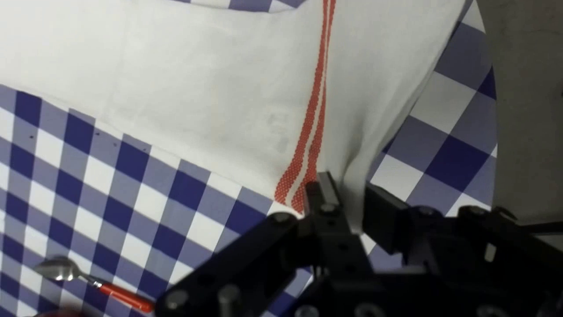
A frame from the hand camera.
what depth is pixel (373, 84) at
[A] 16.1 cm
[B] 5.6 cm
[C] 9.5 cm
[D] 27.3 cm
A
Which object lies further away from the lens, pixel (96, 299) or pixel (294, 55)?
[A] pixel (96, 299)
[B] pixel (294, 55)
A
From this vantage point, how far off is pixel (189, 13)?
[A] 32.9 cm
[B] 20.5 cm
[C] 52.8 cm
A
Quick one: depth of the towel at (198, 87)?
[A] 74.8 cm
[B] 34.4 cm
B
